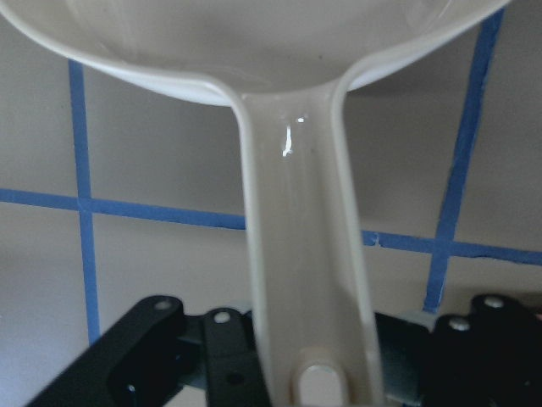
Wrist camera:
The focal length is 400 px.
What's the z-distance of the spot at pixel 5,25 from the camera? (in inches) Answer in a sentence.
The distance from the camera to the spot at pixel 5,25 is 10.1 inches.
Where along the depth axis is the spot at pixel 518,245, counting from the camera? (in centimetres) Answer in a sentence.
The spot at pixel 518,245 sits 24.8 centimetres from the camera.
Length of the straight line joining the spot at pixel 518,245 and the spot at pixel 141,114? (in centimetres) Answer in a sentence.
The spot at pixel 518,245 and the spot at pixel 141,114 are 25.5 centimetres apart.
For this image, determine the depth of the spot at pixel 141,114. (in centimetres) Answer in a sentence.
The spot at pixel 141,114 is at a depth of 25.9 centimetres.
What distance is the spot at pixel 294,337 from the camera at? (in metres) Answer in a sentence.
The distance from the camera to the spot at pixel 294,337 is 0.119 metres.
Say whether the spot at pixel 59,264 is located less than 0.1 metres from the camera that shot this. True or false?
false
